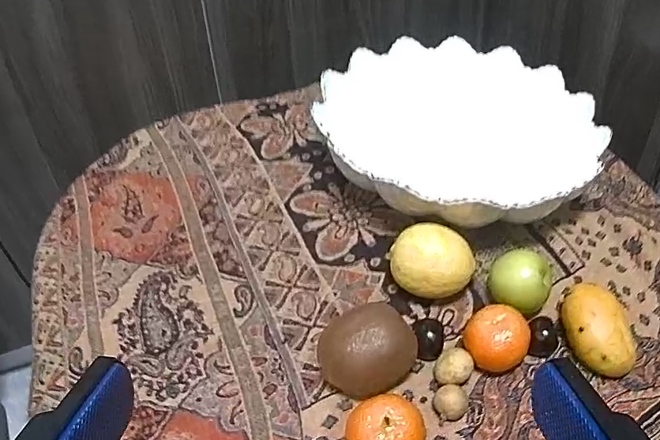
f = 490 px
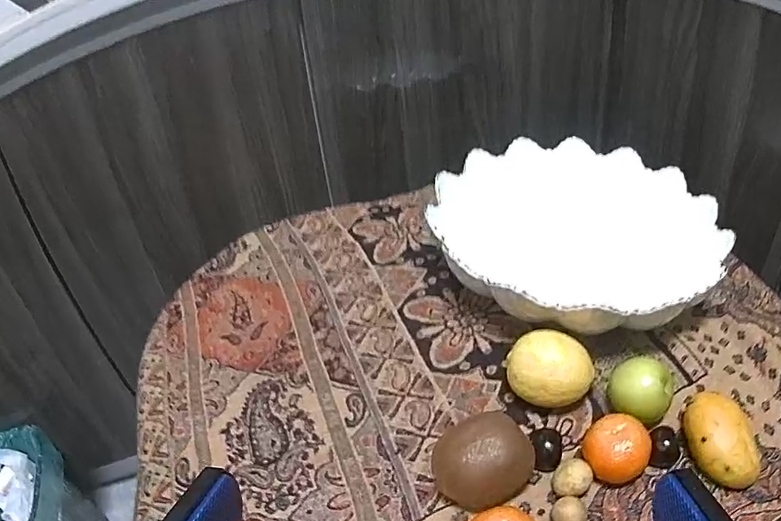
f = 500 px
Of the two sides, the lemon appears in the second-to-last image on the right.
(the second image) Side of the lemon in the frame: right.
